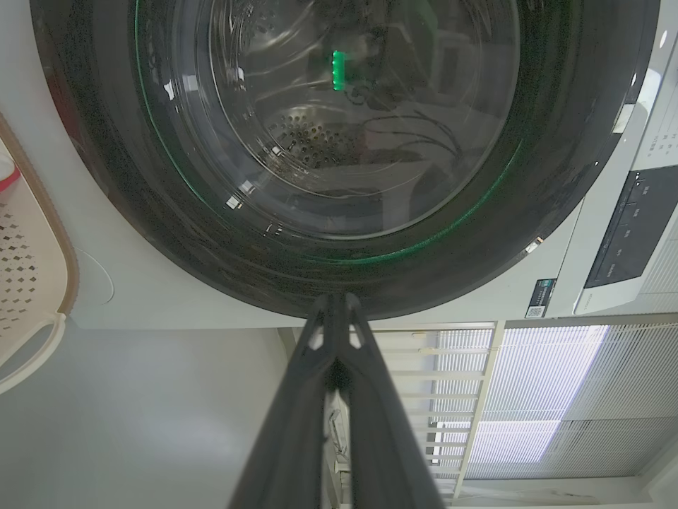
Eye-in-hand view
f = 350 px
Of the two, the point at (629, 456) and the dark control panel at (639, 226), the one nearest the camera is the dark control panel at (639, 226).
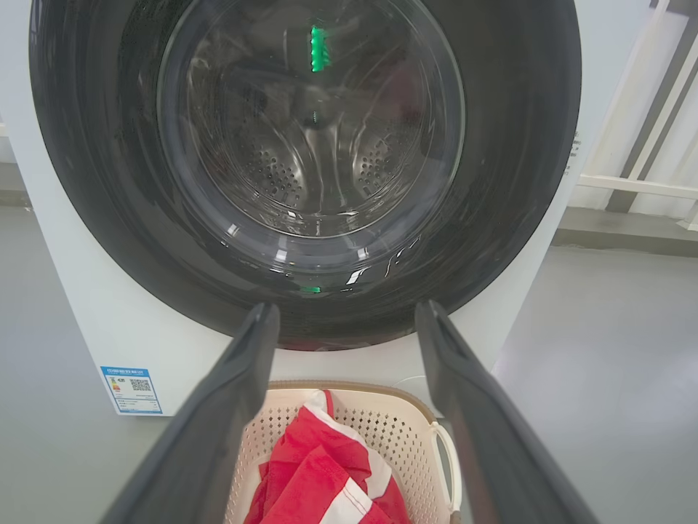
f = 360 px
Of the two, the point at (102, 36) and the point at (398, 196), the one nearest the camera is the point at (102, 36).
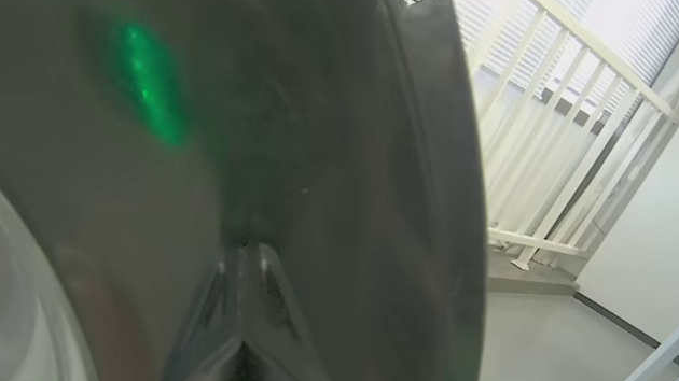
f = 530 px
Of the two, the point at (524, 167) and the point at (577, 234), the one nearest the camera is the point at (524, 167).
